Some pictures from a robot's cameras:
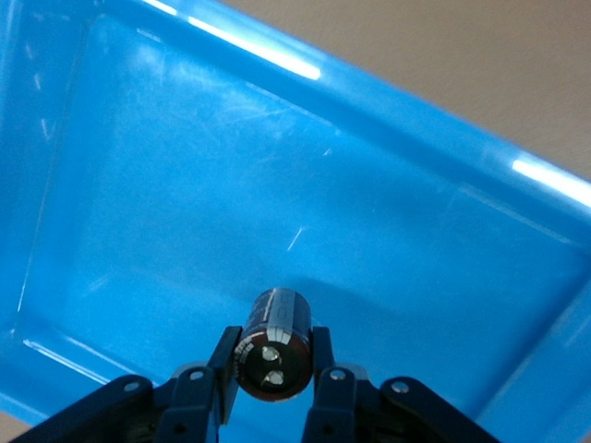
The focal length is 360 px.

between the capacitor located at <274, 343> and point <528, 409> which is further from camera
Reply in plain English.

In this photo, of the capacitor located at <274, 343> and point <528, 409>, the more distant one is point <528, 409>.

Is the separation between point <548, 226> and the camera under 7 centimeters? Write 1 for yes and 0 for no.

0

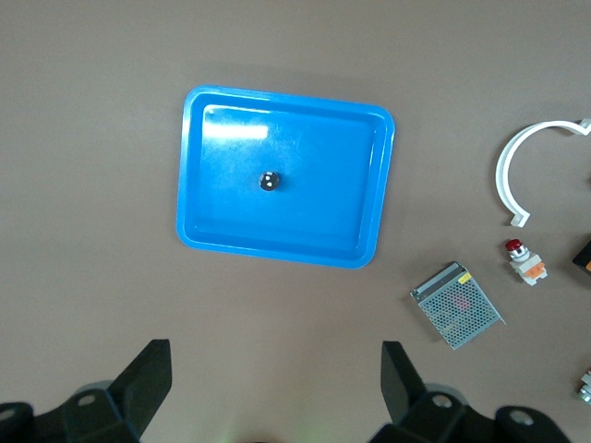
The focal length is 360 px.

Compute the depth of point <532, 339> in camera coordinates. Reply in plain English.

The estimated depth of point <532, 339> from the camera is 65.3 centimeters.

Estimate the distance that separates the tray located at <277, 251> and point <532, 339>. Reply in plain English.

Taking depth into account, the tray located at <277, 251> and point <532, 339> are 49.7 centimeters apart.

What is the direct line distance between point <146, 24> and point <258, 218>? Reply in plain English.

Straight-line distance, point <146, 24> to point <258, 218>: 35.7 centimeters.

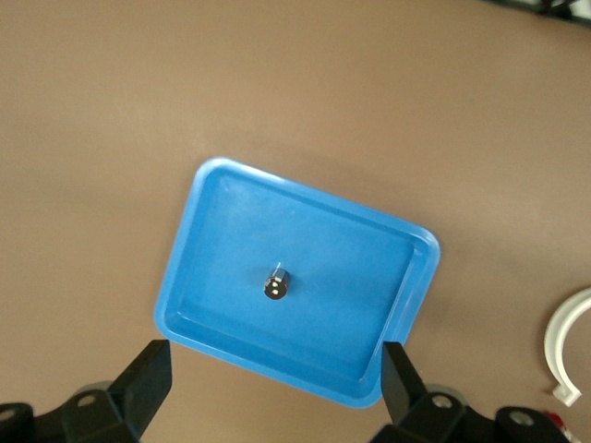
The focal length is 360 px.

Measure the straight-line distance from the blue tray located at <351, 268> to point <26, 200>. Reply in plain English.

Measured in 3D, the distance from the blue tray located at <351, 268> to point <26, 200> is 47.6 centimeters.

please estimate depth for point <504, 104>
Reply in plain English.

From the lens, point <504, 104> is about 45.9 centimeters away.

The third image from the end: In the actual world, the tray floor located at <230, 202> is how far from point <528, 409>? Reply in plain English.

Between the tray floor located at <230, 202> and point <528, 409>, the distance is 19.3 centimeters.

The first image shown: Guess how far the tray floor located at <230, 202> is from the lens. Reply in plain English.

The tray floor located at <230, 202> is at a depth of 19.6 centimeters.

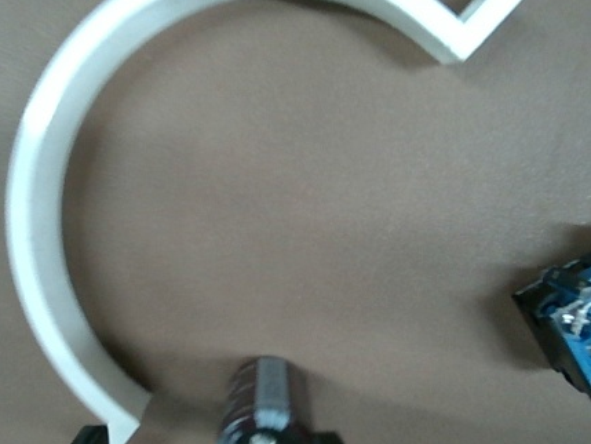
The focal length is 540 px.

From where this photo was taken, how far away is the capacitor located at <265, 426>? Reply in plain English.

The depth of the capacitor located at <265, 426> is 13.8 centimeters.

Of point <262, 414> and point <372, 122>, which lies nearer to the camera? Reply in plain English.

For point <262, 414> versus point <372, 122>, closer to the camera is point <262, 414>.

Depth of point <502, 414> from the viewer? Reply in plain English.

The picture puts point <502, 414> at a depth of 19.3 centimeters.

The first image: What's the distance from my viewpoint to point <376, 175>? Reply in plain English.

Point <376, 175> appears at a camera distance of 18.2 centimeters.

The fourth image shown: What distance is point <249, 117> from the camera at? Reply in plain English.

Point <249, 117> lies at roughly 17.9 centimeters from the camera.

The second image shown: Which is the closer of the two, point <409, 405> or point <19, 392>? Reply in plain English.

Weighing point <409, 405> against point <19, 392> for camera distance, the nearer is point <409, 405>.

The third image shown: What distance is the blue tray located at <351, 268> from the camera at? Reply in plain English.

The camera's distance to the blue tray located at <351, 268> comes out to 49.6 centimeters.

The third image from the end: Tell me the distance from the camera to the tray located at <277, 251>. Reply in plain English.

By my estimate, the tray located at <277, 251> is 60.4 centimeters from the camera.

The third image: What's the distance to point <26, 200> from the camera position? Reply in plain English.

The camera sees point <26, 200> at a depth of 51.2 centimeters.

